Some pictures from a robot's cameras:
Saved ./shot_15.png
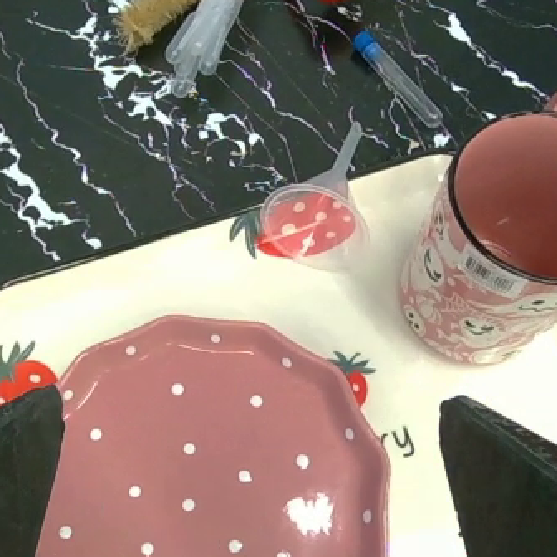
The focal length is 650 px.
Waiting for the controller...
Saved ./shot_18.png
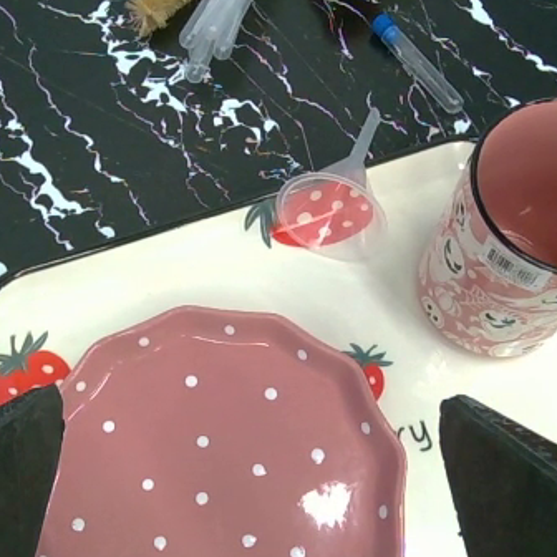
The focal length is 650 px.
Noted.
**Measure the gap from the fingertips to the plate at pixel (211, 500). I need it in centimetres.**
19.7 cm

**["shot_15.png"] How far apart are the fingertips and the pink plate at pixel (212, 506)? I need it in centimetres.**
20.2 cm

